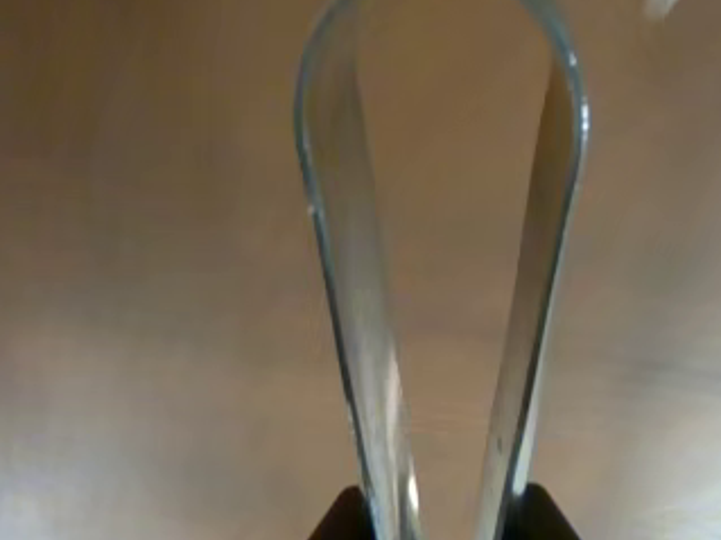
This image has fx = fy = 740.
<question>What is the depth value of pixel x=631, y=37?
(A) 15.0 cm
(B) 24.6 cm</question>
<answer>(A)</answer>
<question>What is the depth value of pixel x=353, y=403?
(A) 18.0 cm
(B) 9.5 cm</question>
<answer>(A)</answer>
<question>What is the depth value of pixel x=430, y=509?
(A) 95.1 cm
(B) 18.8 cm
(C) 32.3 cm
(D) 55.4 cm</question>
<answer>(B)</answer>
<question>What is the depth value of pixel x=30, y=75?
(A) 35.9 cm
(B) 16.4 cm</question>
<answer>(B)</answer>
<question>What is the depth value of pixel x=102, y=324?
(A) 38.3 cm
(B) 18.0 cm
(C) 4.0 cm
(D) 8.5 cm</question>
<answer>(B)</answer>
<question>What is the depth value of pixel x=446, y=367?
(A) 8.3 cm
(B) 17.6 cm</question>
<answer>(B)</answer>
